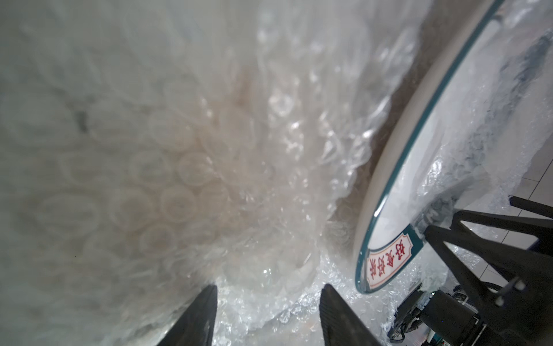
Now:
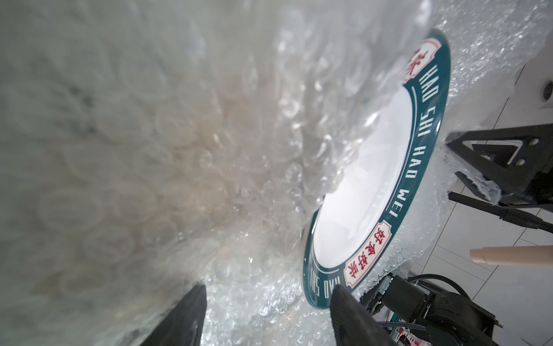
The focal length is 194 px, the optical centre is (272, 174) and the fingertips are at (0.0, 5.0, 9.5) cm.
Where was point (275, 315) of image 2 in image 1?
[296, 324]
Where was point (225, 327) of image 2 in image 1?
[239, 332]
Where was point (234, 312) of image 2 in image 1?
[248, 316]
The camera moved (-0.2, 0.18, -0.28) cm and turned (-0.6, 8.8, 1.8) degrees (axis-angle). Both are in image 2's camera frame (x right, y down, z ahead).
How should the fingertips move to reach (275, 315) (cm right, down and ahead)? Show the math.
In image 1: (296, 324)
Lens distortion: small
Without the rotation = (296, 324) rotated by (0.6, -8.8, -1.8) degrees = (271, 319)
Disparity in x = 271 − 275 = -4 px, too small to triangulate
Depth ≈ 14.4 cm
Right of the camera ≈ 0.2 cm
Down from the camera ≈ 9.8 cm
Offset = (right, down, depth) − fingertips = (0.2, 9.8, 14.4) − (0.0, 5.0, 9.5) = (0.2, 4.8, 4.9) cm
If I closed now, would that point be between the fingertips? no
